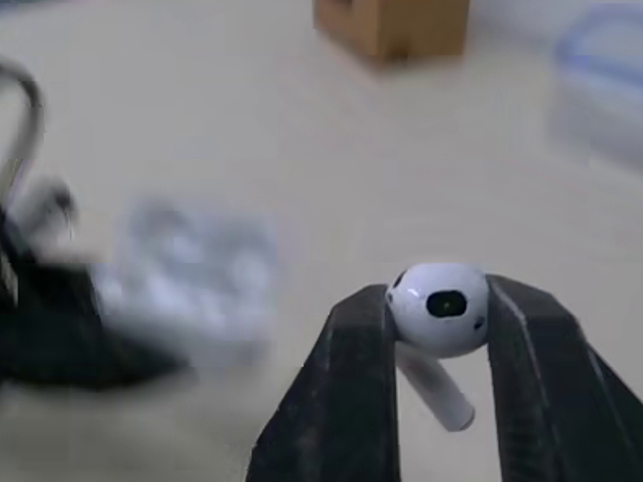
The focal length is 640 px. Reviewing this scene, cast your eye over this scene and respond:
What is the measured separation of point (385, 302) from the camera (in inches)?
3.60

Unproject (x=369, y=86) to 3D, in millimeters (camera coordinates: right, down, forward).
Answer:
(46, -148, 611)

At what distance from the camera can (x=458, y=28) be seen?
0.63 meters

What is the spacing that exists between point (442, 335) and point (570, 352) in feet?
0.08

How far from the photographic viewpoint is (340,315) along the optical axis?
8.4 cm

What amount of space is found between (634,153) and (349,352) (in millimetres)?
489

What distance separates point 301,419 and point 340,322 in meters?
0.02

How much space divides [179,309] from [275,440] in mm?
137

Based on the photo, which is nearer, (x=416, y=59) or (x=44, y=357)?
(x=44, y=357)

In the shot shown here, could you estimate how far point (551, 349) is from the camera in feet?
0.23

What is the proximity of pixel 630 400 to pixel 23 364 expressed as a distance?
193mm

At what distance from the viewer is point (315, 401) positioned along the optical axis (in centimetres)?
7.0

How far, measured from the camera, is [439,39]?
624 millimetres

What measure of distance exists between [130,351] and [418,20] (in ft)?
1.62

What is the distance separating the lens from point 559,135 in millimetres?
527

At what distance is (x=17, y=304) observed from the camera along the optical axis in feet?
0.74

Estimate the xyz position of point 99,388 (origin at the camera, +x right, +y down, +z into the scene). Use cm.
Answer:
(-7.0, 4.7, 21.1)

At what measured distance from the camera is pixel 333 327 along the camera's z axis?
80 millimetres

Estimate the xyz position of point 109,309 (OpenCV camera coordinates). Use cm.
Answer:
(-6.7, 2.2, 21.1)
